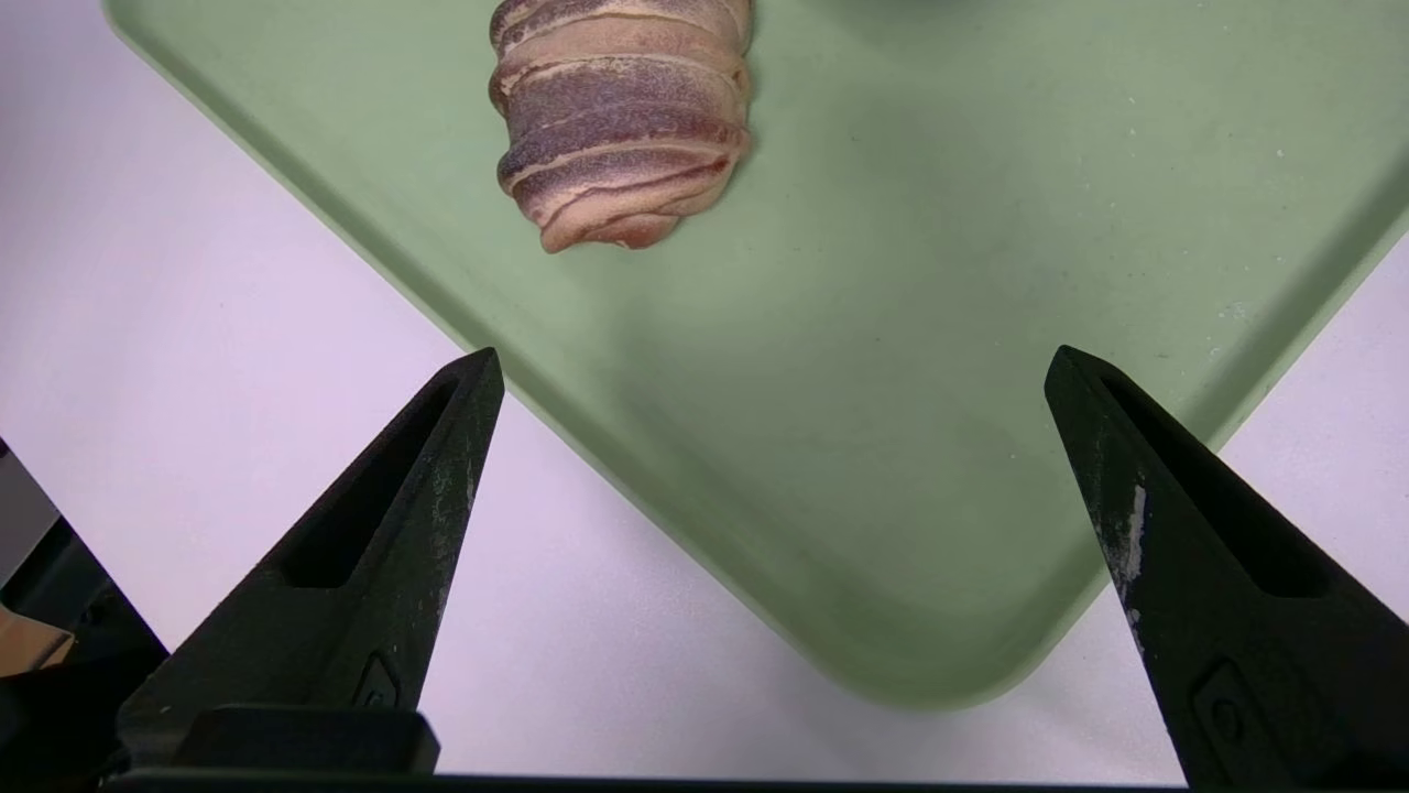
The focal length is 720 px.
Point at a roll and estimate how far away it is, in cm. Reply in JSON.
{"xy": [622, 122], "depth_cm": 16.4}
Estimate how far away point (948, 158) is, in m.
0.188
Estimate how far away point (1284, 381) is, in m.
0.166
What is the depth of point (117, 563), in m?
0.240
